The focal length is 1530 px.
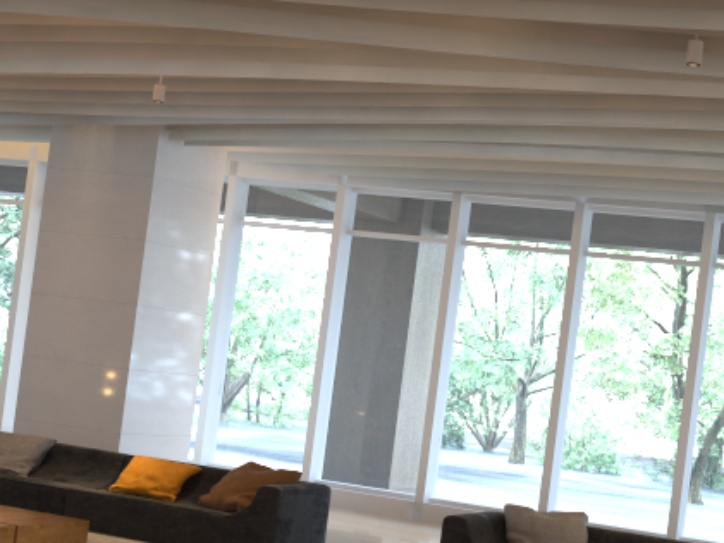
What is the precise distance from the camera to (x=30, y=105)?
47.5 ft

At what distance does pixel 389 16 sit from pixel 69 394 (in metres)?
7.30

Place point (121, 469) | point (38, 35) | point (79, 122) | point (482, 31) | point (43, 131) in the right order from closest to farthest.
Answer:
point (482, 31)
point (38, 35)
point (121, 469)
point (79, 122)
point (43, 131)

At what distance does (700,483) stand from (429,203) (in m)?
4.23

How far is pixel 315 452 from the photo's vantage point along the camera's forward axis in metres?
16.7

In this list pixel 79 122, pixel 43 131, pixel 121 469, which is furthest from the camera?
pixel 43 131

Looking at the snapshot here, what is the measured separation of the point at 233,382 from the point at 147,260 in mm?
2860

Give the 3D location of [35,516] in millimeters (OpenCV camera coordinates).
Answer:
(-2295, 1735, 10940)

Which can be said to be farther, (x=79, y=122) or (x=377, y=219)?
(x=377, y=219)

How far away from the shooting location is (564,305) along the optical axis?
15.6 m

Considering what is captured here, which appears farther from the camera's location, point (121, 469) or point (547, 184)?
point (547, 184)

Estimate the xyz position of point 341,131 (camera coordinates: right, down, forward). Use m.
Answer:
(-0.17, -1.22, 13.46)

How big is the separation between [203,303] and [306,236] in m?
1.78

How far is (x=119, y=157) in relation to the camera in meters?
15.2

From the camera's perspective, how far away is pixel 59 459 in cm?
1311

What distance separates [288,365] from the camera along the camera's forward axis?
56.3 feet

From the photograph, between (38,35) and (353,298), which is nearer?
(38,35)

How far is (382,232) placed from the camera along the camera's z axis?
16.7m

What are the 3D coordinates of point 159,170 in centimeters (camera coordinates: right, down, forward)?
(-194, -96, 1504)

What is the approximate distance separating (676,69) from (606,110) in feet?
6.38

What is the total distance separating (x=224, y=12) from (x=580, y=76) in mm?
2303

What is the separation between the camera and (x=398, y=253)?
54.8 feet

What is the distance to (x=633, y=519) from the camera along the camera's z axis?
1523 centimetres
